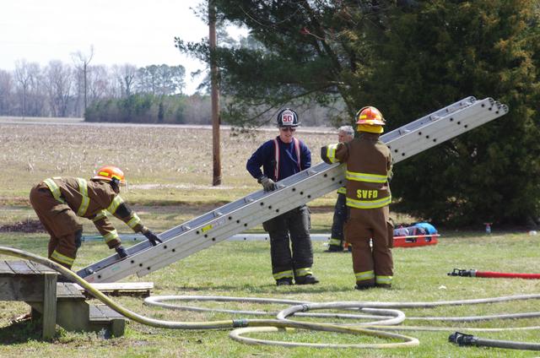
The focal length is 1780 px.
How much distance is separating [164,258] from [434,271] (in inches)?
198

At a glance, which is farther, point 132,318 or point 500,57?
point 500,57

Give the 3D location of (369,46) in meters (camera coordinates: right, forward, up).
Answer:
(2.32, 41.75, 3.09)

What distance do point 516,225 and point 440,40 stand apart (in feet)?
14.8

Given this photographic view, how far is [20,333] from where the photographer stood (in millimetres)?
13625

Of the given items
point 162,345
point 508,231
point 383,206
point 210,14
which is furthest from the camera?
point 210,14

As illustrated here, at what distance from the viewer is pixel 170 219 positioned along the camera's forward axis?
42344mm

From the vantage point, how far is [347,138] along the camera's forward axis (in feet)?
81.3

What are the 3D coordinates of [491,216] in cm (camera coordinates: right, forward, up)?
(478, 3844, -81)

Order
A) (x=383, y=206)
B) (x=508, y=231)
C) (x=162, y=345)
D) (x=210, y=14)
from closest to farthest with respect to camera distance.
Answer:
(x=162, y=345)
(x=383, y=206)
(x=508, y=231)
(x=210, y=14)

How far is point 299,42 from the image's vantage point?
50.2 metres

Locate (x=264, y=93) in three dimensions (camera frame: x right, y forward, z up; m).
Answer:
(-0.16, 50.91, 2.45)

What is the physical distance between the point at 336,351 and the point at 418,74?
2551 cm

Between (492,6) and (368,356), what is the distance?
2614 centimetres

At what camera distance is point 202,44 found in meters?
52.7

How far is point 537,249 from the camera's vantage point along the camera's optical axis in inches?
1134

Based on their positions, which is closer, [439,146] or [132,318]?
[132,318]

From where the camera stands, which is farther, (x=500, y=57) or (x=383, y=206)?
(x=500, y=57)

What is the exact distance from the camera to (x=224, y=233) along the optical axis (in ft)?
62.2

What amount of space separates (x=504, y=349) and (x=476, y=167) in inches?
961

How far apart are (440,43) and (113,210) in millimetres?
20413

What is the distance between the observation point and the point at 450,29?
3800 centimetres

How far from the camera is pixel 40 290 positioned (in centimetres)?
1316
